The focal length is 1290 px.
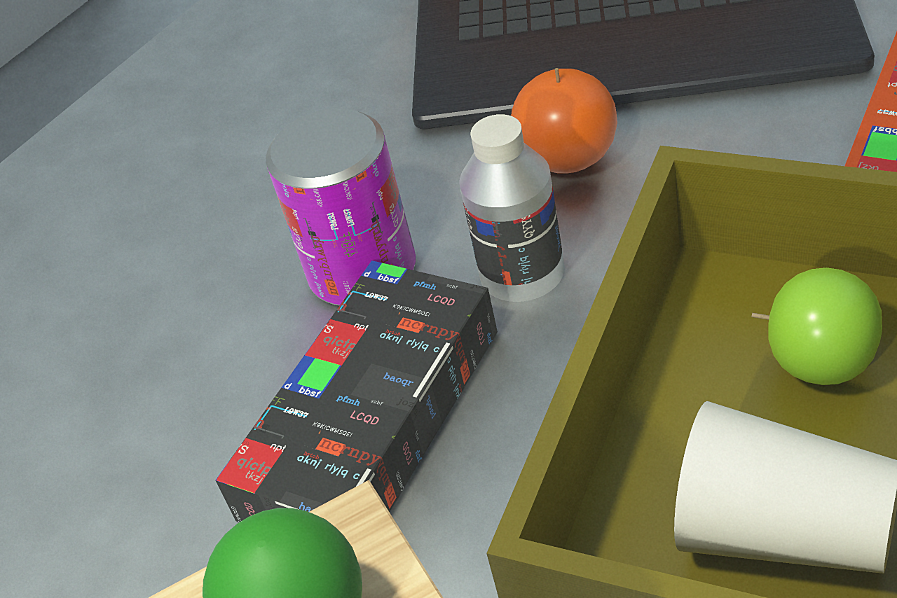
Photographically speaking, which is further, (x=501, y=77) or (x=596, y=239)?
(x=501, y=77)

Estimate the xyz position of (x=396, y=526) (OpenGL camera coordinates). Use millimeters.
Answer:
(-21, -89, -508)

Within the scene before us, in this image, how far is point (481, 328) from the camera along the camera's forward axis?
775 mm

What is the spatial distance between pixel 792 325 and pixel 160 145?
529 mm

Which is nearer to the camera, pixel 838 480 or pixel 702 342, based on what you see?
pixel 838 480

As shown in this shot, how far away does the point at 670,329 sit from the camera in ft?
2.536

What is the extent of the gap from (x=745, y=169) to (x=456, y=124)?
0.869 feet

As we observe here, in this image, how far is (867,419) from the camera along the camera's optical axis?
70.3 cm

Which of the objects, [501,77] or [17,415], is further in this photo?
[501,77]

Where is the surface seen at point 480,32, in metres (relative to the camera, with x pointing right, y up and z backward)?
(0.025, 0.209, -1.011)

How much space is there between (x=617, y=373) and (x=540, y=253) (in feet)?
0.343

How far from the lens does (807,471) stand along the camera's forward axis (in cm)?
60.4

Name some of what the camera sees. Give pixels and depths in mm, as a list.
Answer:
- box (364, 393): 728 mm
- can (339, 199): 768 mm

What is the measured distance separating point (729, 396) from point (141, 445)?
13.85 inches

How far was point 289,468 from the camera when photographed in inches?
27.54

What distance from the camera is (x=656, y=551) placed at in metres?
0.668

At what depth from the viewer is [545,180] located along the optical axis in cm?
76.6

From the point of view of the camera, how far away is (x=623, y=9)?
0.998 metres
